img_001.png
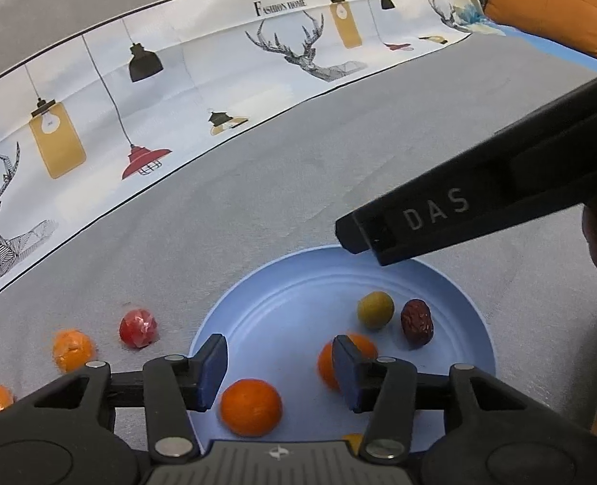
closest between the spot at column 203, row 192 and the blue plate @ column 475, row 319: blue plate @ column 475, row 319
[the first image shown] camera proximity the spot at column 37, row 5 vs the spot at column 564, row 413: spot at column 564, row 413
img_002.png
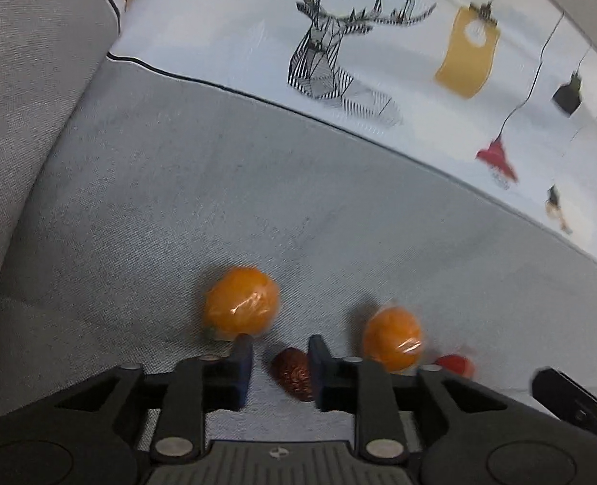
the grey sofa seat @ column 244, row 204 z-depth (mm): 231
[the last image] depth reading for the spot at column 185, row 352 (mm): 176
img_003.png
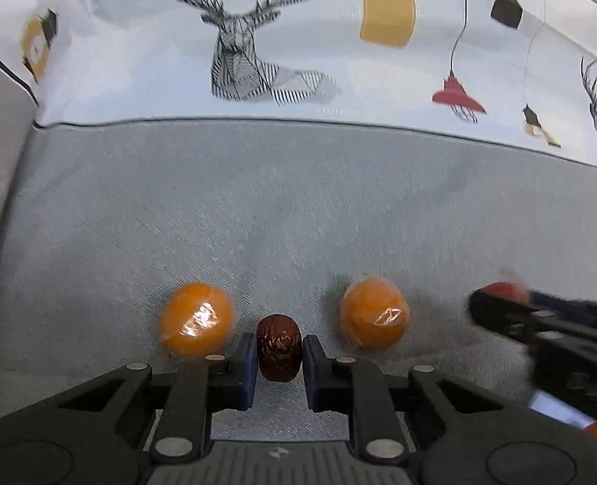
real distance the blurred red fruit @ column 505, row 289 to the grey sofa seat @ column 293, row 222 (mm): 140
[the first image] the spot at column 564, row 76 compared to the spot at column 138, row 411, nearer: spot at column 138, row 411
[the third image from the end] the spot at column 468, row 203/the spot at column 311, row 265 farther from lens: spot at column 311, row 265
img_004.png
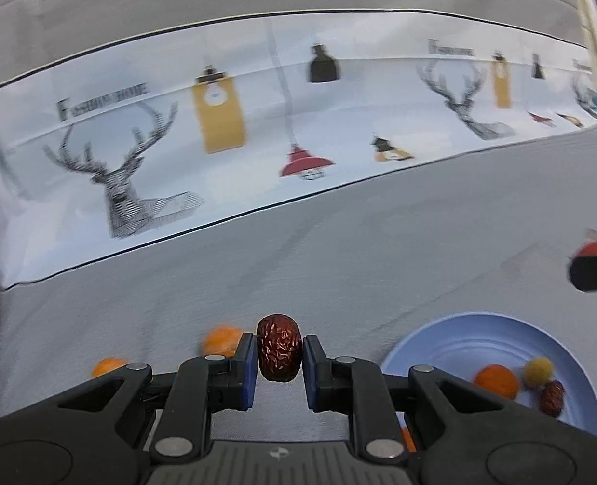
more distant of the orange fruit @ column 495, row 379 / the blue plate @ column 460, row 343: blue plate
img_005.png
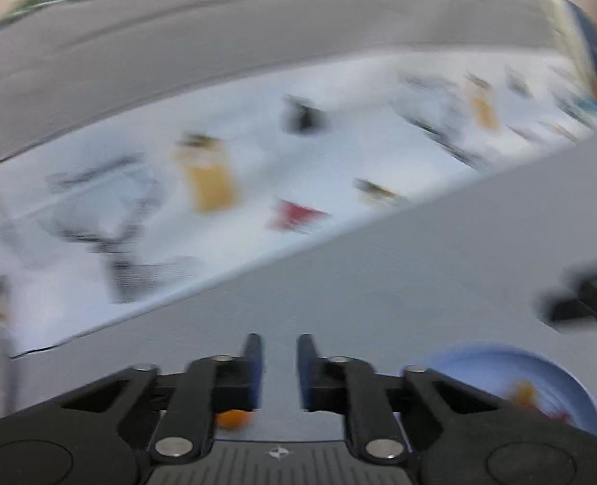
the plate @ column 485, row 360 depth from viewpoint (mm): 260
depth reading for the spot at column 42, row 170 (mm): 408
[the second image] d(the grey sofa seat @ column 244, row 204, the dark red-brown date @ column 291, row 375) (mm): 112
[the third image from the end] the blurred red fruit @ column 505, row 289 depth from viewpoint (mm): 174
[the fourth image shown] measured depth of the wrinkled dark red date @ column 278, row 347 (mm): 140
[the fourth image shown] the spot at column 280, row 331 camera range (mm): 145
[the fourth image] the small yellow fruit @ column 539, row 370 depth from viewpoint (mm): 225
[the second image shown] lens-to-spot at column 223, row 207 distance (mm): 223
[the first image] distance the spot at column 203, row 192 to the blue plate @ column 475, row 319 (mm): 308
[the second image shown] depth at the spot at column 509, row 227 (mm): 350
